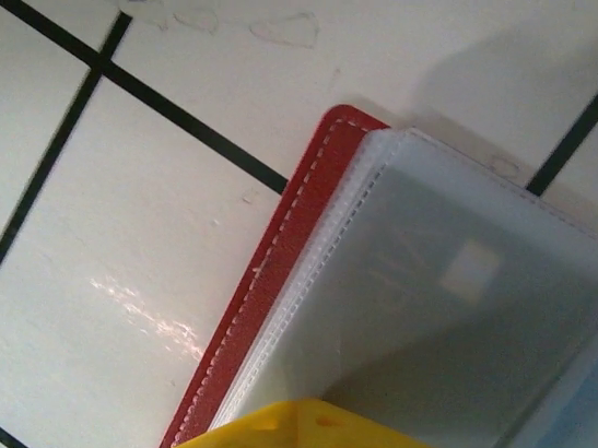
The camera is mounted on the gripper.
How far away along the pointing direction is the pale square at pixel (472,270) from the gripper fingertips? About 0.7 centimeters, forward only.
How much do the fingers need to go left or right to get in line with the pale square at pixel (472,270)? Close to 3.4 centimeters right.
